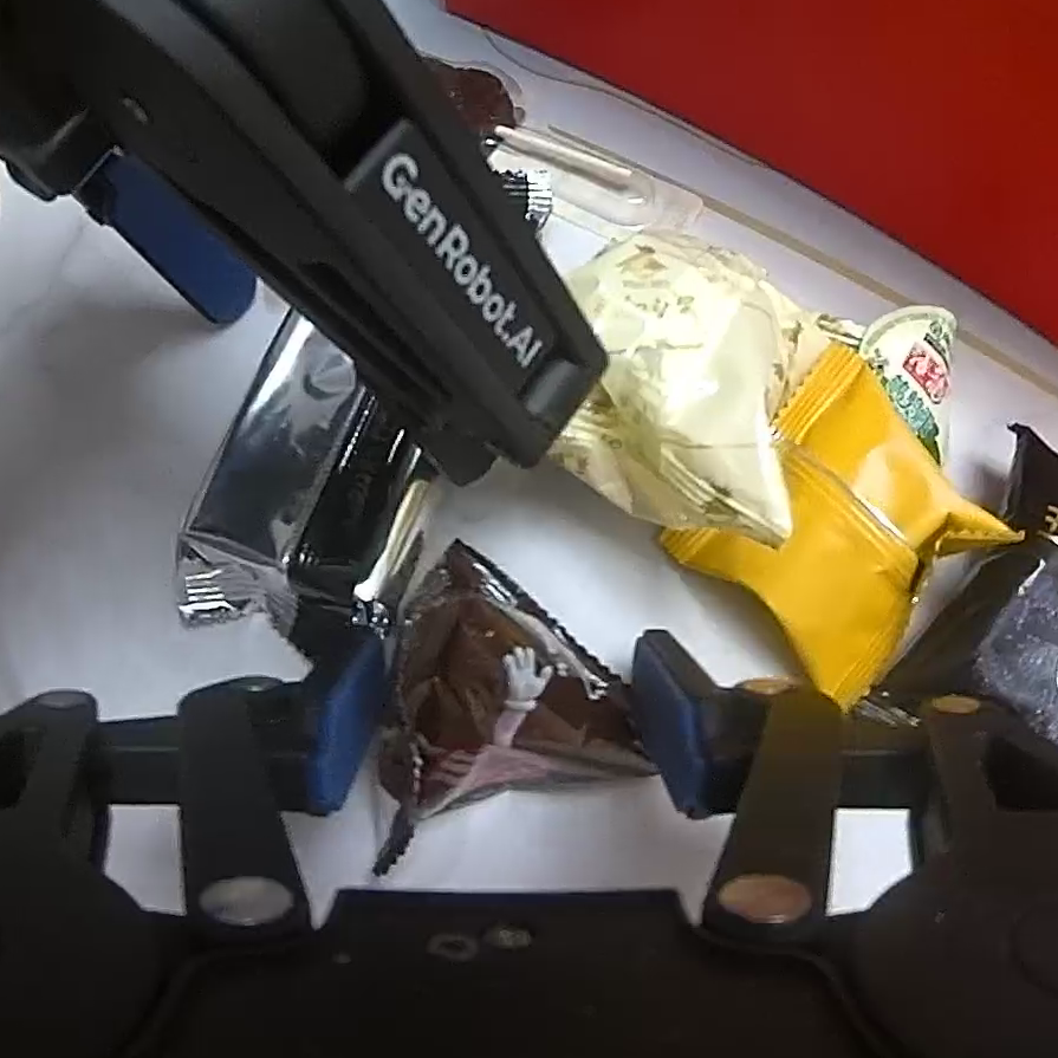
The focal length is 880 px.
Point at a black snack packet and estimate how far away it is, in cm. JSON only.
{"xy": [505, 701], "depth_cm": 12.9}
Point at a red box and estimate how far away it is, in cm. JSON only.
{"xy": [1044, 13], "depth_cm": 13.3}
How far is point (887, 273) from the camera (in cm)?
21.6
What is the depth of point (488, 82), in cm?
24.3
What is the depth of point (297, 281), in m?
0.113
